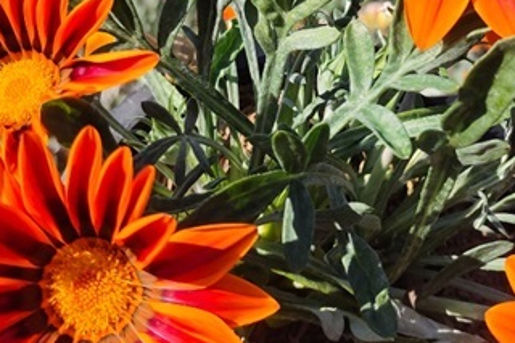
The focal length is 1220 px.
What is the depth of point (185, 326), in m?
0.277
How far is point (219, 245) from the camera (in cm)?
27.3
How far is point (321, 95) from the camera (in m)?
0.407
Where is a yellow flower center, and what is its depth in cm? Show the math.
Position in the image: (90, 289)
Opposite edges: (78, 338), (103, 242)
Span in the image = √((103 - 78)² + (338 - 242)²) = 99 px
True span ≈ 2.3 cm
Distance from the camera = focal length · true span / span in the image = 1220 · 2.3 / 99 = 28.3 cm
